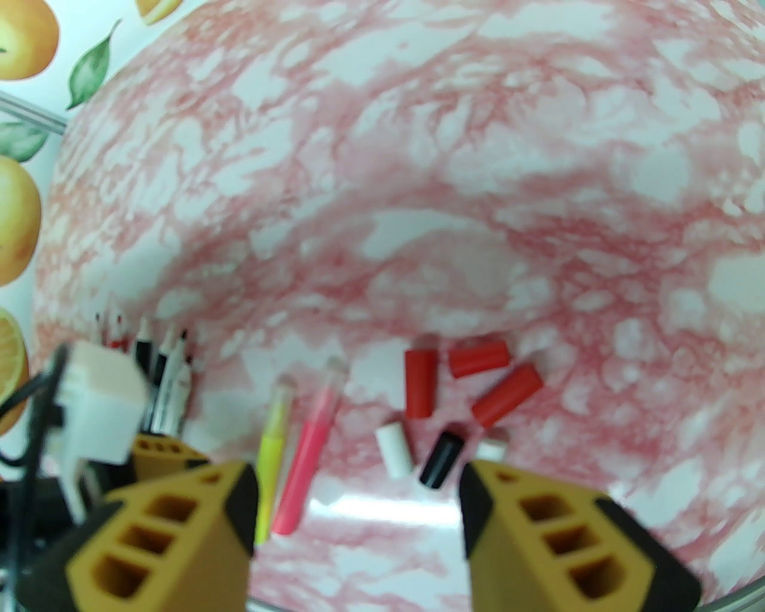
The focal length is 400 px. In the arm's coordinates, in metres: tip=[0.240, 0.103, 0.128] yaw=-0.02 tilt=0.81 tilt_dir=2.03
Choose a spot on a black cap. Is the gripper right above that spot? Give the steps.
Black cap: at (444, 453)
Where the gripper would land: (468, 424)
Offset right in the picture ~ -0.010 m
Offset up in the picture ~ -0.014 m
Picture right, in the arm's axes = (cos(yaw), sin(yaw)) = (cos(-0.02), sin(-0.02)) = (1.000, -0.020)
Picture up, in the arm's axes = (-sin(yaw), cos(yaw)) = (0.020, 1.000)
Move = offset right * picture right + offset up * picture up = -0.010 * (1.000, -0.020) + (-0.014) * (0.020, 1.000) = (-0.010, -0.014) m
Target = tip + move = (0.240, 0.103) + (-0.010, -0.014) = (0.230, 0.089) m
Distance to move = sqrt((-0.010)**2 + (-0.014)**2) = 0.017 m
Lined up (within 0.02 m)? 0.017 < 0.02, so yes
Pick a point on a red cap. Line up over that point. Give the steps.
Red cap: at (522, 383)
Where the gripper would land: (468, 424)
Offset right in the picture ~ 0.032 m
Offset up in the picture ~ 0.022 m
Picture right, in the arm's axes = (cos(yaw), sin(yaw)) = (cos(-0.02), sin(-0.02)) = (1.000, -0.020)
Picture up, in the arm's axes = (-sin(yaw), cos(yaw)) = (0.020, 1.000)
Move = offset right * picture right + offset up * picture up = 0.032 * (1.000, -0.020) + 0.022 * (0.020, 1.000) = (0.032, 0.021) m
Target = tip + move = (0.240, 0.103) + (0.032, 0.021) = (0.272, 0.124) m
Distance to move = sqrt(0.032**2 + 0.021**2) = 0.038 m
Lined up already (within 0.02 m)? 0.038 >= 0.02, so no
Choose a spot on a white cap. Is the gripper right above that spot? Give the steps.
White cap: at (391, 440)
Where the gripper would land: (468, 424)
Offset right in the picture ~ -0.040 m
Offset up in the picture ~ -0.008 m
Picture right, in the arm's axes = (cos(yaw), sin(yaw)) = (cos(-0.02), sin(-0.02)) = (1.000, -0.020)
Picture up, in the arm's axes = (-sin(yaw), cos(yaw)) = (0.020, 1.000)
Move = offset right * picture right + offset up * picture up = -0.040 * (1.000, -0.020) + (-0.008) * (0.020, 1.000) = (-0.040, -0.007) m
Target = tip + move = (0.240, 0.103) + (-0.040, -0.007) = (0.200, 0.096) m
Distance to move = sqrt((-0.040)**2 + (-0.007)**2) = 0.041 m
Lined up (within 0.02 m)? 0.041 >= 0.02, so no
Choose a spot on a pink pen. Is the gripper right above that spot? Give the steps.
Pink pen: at (314, 434)
Where the gripper would land: (468, 424)
Offset right in the picture ~ -0.091 m
Offset up in the picture ~ -0.008 m
Picture right, in the arm's axes = (cos(yaw), sin(yaw)) = (cos(-0.02), sin(-0.02)) = (1.000, -0.020)
Picture up, in the arm's axes = (-sin(yaw), cos(yaw)) = (0.020, 1.000)
Move = offset right * picture right + offset up * picture up = -0.091 * (1.000, -0.020) + (-0.008) * (0.020, 1.000) = (-0.091, -0.006) m
Target = tip + move = (0.240, 0.103) + (-0.091, -0.006) = (0.149, 0.097) m
Distance to move = sqrt((-0.091)**2 + (-0.006)**2) = 0.091 m
Lined up (within 0.02 m)? 0.091 >= 0.02, so no
